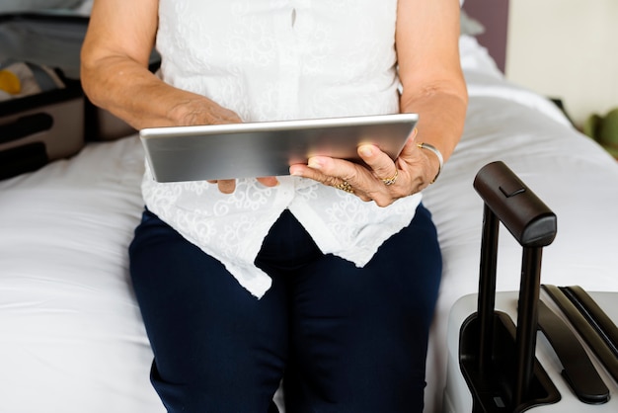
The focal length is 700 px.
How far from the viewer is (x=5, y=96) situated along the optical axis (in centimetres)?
148

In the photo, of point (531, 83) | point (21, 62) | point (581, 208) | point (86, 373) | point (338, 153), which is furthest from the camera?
point (531, 83)

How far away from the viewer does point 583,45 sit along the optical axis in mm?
2797

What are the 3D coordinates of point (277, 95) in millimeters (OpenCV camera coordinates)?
(-42, -150, 946)

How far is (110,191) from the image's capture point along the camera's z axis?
1280 mm

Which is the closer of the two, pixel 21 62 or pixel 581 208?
pixel 581 208

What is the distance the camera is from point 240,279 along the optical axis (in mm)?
899

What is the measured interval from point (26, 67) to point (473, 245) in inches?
43.0

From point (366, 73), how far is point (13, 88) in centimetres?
91

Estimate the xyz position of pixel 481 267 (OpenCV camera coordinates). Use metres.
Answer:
(0.17, 0.06, 0.71)

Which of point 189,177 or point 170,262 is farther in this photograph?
point 170,262

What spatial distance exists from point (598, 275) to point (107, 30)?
2.62 ft

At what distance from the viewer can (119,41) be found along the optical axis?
1033mm

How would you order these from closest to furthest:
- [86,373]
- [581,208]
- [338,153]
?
[338,153]
[86,373]
[581,208]

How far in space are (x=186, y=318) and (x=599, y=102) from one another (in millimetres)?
2483

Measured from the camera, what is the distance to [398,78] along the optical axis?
3.50 ft

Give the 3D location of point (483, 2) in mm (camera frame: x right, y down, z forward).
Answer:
(654, -765, 2637)

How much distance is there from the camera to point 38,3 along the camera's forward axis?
6.84ft

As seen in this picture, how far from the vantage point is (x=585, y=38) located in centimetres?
279

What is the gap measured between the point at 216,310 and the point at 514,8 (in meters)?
2.28

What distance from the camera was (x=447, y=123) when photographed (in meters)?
0.97

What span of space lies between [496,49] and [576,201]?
1666 millimetres
